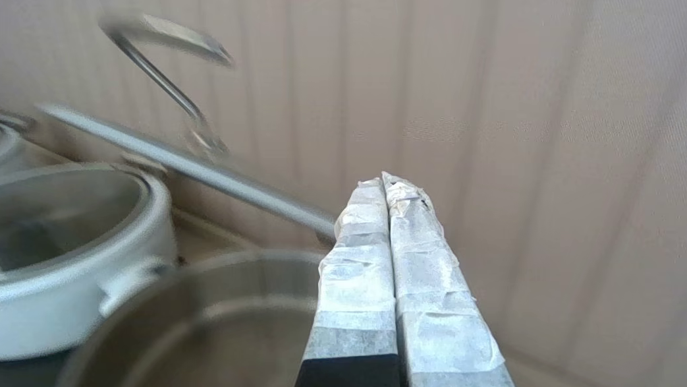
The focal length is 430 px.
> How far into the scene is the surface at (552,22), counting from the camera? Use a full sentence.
The distance from the camera to the surface at (552,22) is 0.358 m.
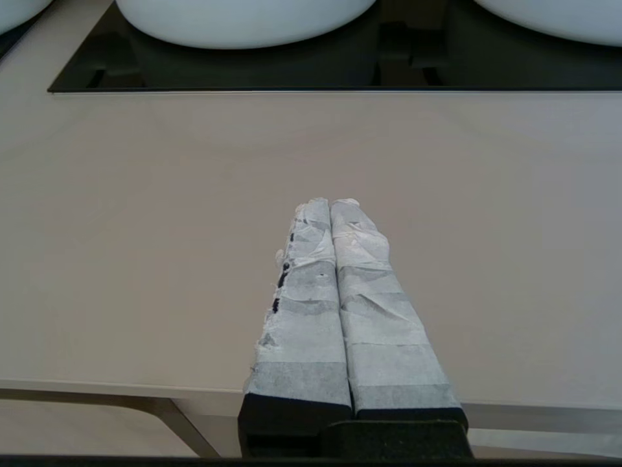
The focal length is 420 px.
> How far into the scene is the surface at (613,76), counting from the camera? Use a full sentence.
The distance from the camera to the surface at (613,76) is 0.393 m.
